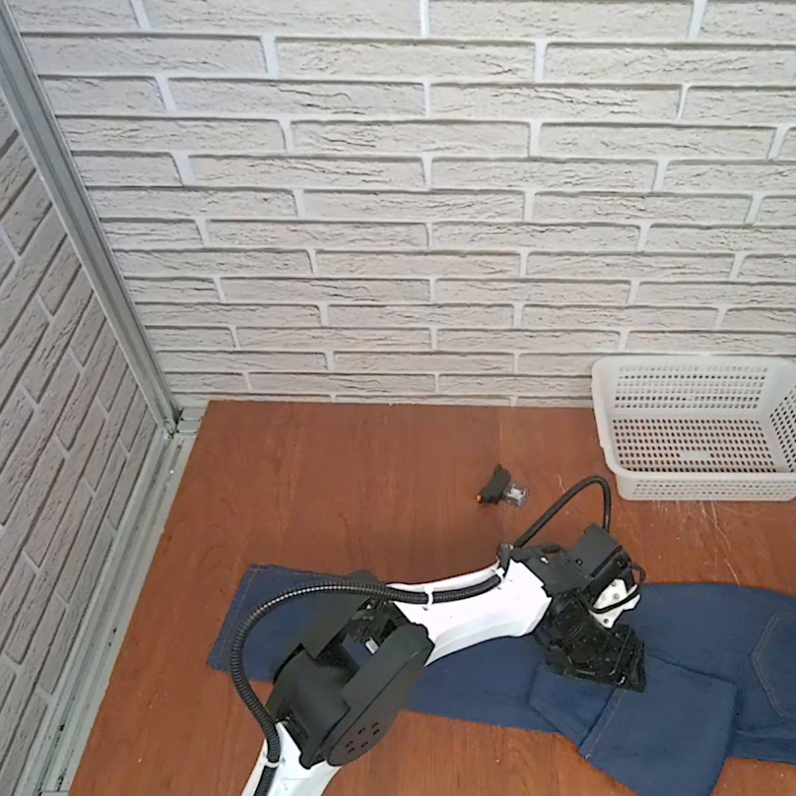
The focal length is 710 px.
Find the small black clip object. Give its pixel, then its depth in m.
(498, 489), 1.121 m
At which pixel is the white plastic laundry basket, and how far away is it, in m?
(668, 428), 1.234 m
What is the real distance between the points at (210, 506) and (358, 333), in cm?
36.2
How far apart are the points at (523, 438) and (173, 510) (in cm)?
57.6
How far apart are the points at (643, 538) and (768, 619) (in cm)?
21.5
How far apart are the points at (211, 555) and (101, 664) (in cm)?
20.2
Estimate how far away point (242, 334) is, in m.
1.158
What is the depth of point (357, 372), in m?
1.214
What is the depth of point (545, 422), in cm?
124.4
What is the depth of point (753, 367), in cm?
121.6
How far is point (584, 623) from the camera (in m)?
0.802
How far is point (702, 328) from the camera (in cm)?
116.2
